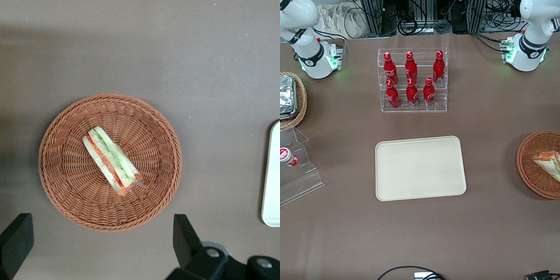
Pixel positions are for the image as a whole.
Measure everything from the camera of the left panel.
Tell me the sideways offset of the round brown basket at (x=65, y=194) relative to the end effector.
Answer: 11.1 cm left
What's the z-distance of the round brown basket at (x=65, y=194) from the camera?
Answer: Roughly 52.6 cm
